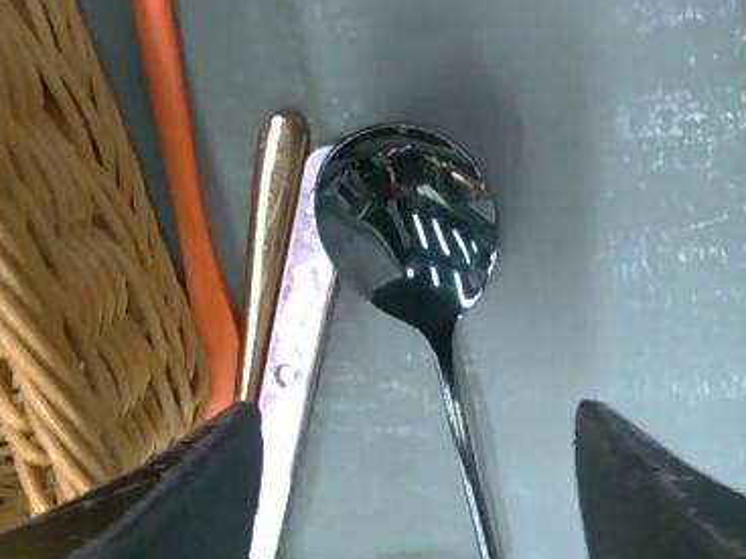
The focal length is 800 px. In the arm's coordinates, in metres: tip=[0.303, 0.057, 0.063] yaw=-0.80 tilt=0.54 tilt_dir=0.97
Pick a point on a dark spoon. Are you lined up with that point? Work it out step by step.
Dark spoon: pixel (408, 223)
Where the gripper would land: (443, 330)
Offset right in the picture: about -0.005 m
Offset up in the picture: about 0.032 m
Picture right, in the arm's axes = (cos(yaw), sin(yaw)) = (cos(-0.80), sin(-0.80)) = (0.697, -0.717)
Picture up, in the arm's axes = (-sin(yaw), cos(yaw)) = (0.717, 0.697)
Move = offset right * picture right + offset up * picture up = -0.005 * (0.697, -0.717) + 0.032 * (0.717, 0.697) = (0.019, 0.026) m
Target = tip + move = (0.303, 0.057) + (0.019, 0.026) = (0.322, 0.083) m
Length of the move = sqrt(0.019^2 + 0.026^2) = 0.032 m
Lined up (within 0.02 m)? 0.032 >= 0.02, so no
